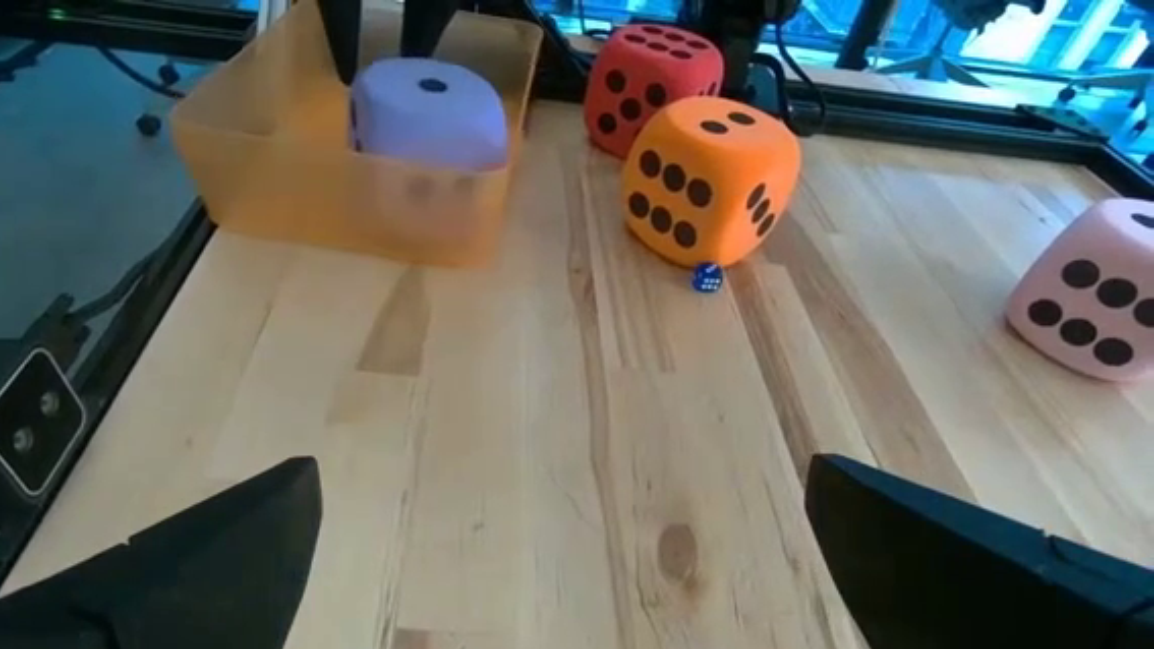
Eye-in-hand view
With the gripper at the image centre, which of its sides is more likely to bump the magenta die at [1079, 314], left or right?
right
Picture a shutter sliding down over the image from the top. Which gets covered first: the magenta die at [1079, 314] or the purple die at [428, 119]?
the purple die
If a box is put right beside the purple die at [428, 119] on its left-hand side in the picture, is it horizontally closer to the orange die at [713, 163] than the purple die at [428, 119] is?
no
Name the side of the orange die at [713, 163] where the purple die at [428, 119] isn't, right or left.
right
